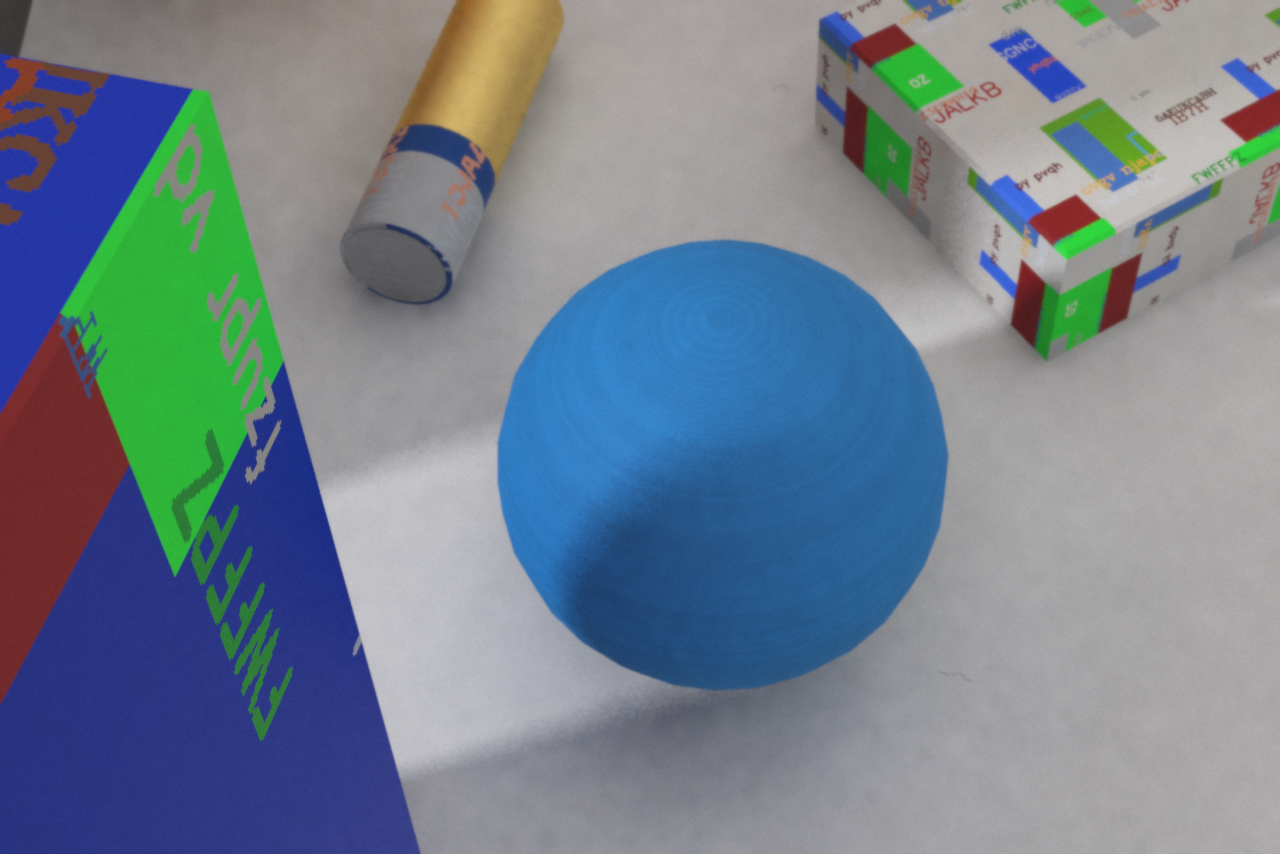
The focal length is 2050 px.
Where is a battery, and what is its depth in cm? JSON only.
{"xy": [449, 148], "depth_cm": 36.7}
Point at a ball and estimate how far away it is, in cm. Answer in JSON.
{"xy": [722, 465], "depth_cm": 27.2}
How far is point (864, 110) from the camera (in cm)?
37.4
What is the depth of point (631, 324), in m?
0.282
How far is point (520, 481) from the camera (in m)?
0.289
